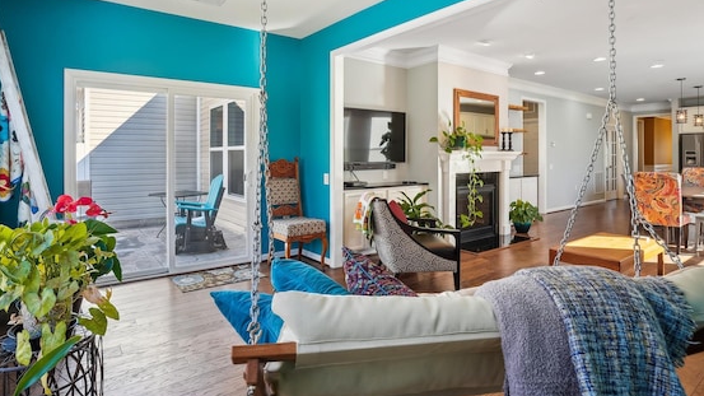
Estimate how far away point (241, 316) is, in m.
1.34
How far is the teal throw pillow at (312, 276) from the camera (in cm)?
149.3
